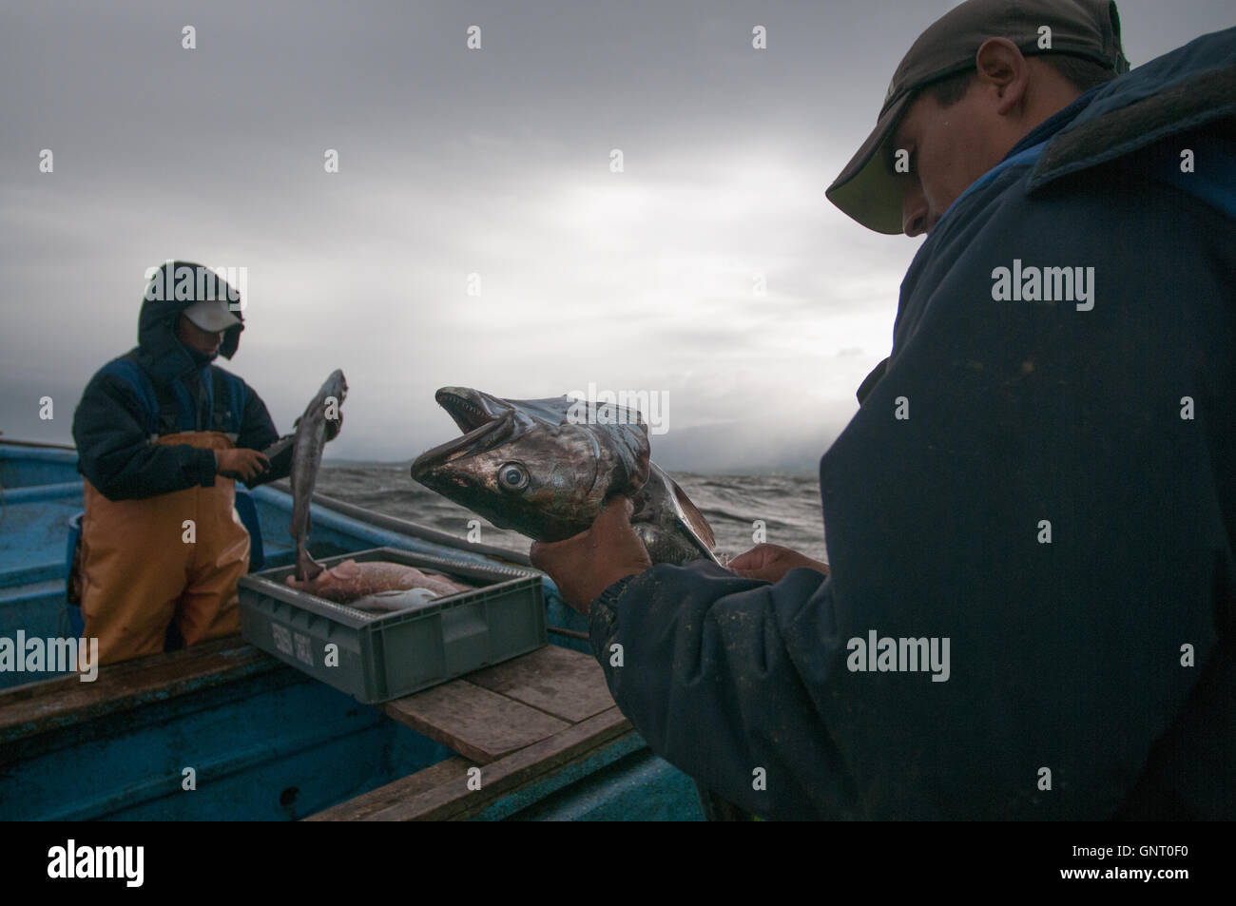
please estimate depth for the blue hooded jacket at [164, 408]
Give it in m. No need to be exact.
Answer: Roughly 2.24 meters.
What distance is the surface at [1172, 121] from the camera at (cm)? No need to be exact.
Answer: Roughly 68 centimeters.
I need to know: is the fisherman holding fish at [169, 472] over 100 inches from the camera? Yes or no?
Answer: No.
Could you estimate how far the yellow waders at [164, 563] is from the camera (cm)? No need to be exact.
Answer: Roughly 217 centimeters.
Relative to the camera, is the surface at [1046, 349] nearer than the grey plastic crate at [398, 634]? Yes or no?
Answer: Yes.
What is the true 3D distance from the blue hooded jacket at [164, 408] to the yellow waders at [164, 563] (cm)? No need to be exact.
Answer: Roughly 44 centimeters.
